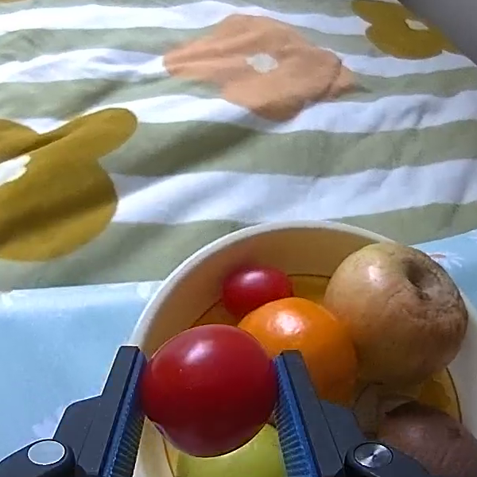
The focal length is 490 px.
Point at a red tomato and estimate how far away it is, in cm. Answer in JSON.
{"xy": [207, 387], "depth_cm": 10.3}
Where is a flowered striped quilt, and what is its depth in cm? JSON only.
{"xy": [66, 110], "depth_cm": 59.8}
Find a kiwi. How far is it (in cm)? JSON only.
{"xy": [437, 440], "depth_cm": 19.0}
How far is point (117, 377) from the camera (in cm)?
10.3
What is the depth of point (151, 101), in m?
0.602
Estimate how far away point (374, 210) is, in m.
0.576
